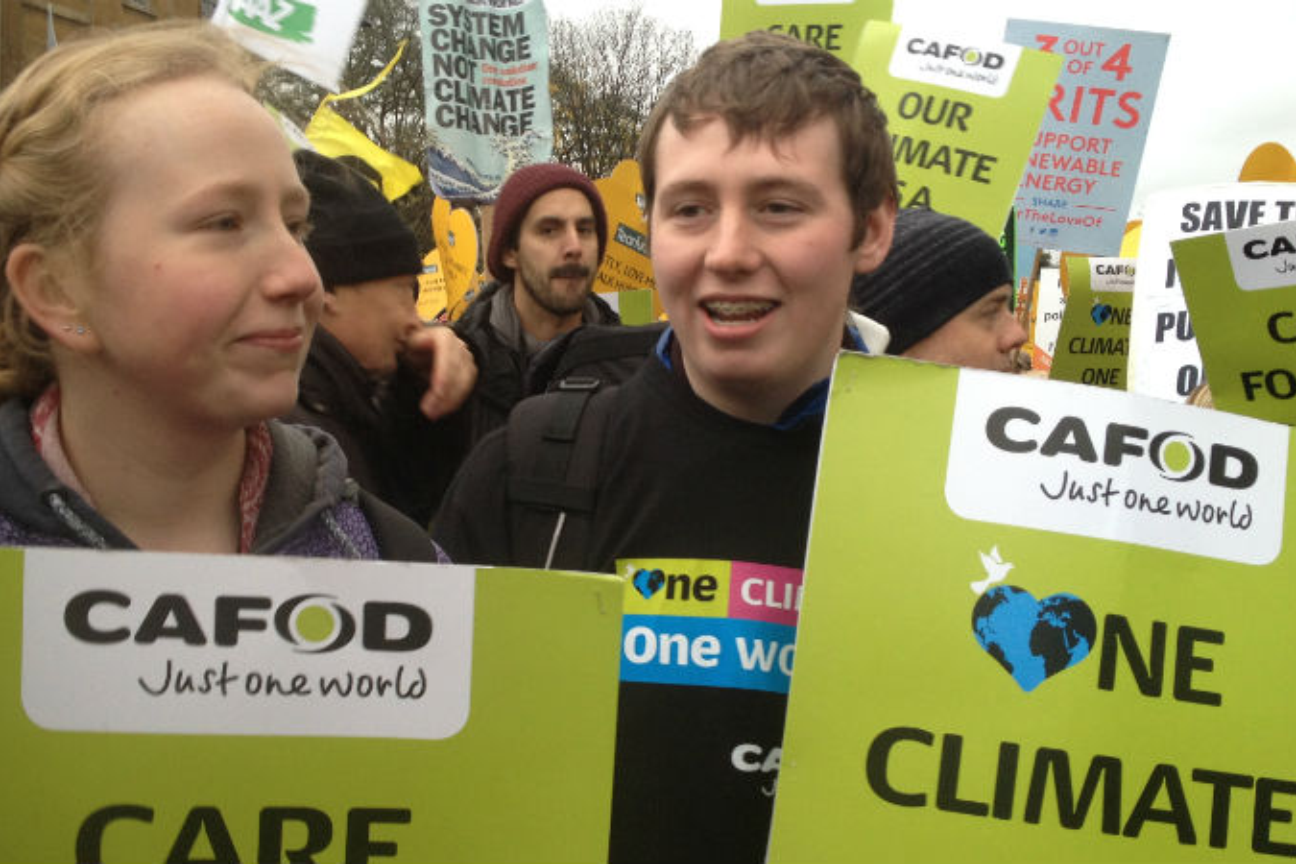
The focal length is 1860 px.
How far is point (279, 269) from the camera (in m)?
1.871
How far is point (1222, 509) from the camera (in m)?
1.932
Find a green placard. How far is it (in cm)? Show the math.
Pixel: (957, 116)
Opposite edges: (893, 24), (1007, 219)
Span in pixels = √((1007 − 893)² + (219 − 24)²) = 226 px
True span ≈ 48.0 cm
Depth = focal length × true span / span in pixels = 1860 × 48.0 / 226 = 395.0 cm
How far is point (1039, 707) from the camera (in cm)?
186.8
